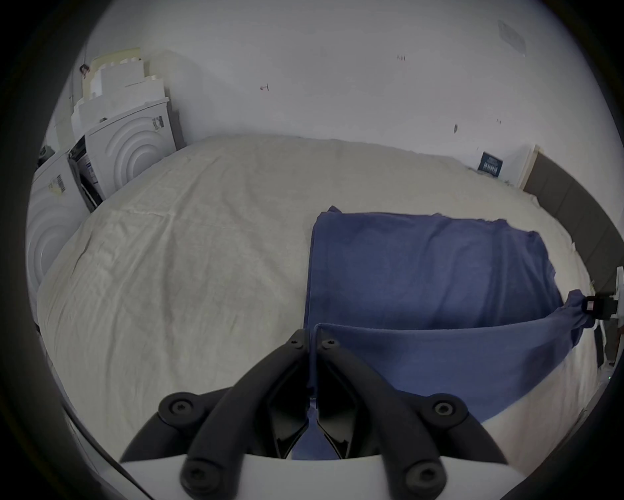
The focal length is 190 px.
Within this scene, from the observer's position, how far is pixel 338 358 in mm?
76

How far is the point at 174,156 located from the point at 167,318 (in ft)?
2.80

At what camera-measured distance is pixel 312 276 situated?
232 millimetres

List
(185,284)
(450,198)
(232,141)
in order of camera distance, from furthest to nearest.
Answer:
(232,141) > (450,198) > (185,284)

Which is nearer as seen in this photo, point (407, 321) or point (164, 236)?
point (407, 321)

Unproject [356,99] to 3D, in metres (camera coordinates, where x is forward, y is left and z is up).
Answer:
(0.677, -0.208, 0.703)

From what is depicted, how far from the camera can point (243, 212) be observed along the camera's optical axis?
0.32 meters

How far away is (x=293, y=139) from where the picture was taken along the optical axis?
2.440 feet

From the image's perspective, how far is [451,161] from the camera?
69.7 cm

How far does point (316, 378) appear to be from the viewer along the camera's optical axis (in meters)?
0.09

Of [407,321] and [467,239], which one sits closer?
[407,321]

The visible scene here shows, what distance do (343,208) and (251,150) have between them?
490mm

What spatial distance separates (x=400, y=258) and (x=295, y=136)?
0.89m

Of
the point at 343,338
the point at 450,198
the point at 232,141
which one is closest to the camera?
the point at 343,338

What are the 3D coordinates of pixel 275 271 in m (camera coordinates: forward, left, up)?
(0.238, 0.047, -0.028)

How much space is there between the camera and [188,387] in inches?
5.18

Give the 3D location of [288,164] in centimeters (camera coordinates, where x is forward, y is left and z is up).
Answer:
(49.1, 6.7, 24.0)

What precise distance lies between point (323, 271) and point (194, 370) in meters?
0.19

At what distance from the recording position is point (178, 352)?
15.5cm

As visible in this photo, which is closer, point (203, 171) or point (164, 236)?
point (164, 236)

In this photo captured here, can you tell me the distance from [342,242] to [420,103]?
2.933 ft

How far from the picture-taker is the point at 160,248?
0.848 ft

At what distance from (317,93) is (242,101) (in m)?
0.41
